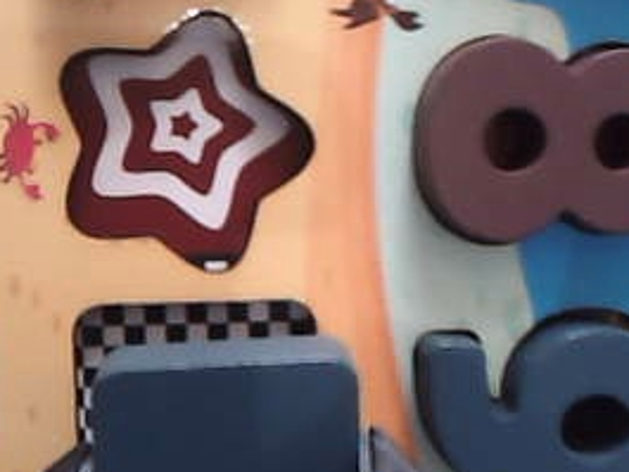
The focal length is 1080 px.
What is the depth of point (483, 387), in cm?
15.2
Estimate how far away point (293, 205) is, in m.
0.154
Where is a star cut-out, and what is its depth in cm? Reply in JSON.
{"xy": [188, 190], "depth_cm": 15.7}
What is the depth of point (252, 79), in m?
0.154
